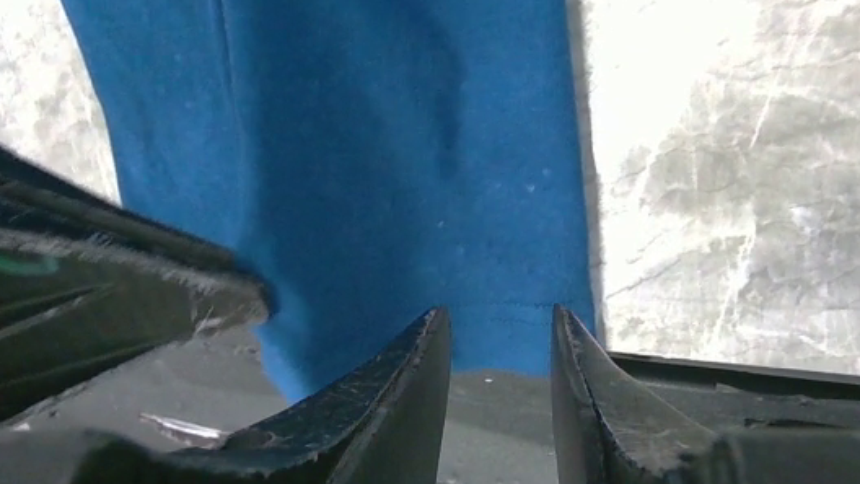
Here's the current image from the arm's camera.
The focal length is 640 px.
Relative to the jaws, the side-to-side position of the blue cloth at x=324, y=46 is two inches left.
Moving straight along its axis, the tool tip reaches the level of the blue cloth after four inches.
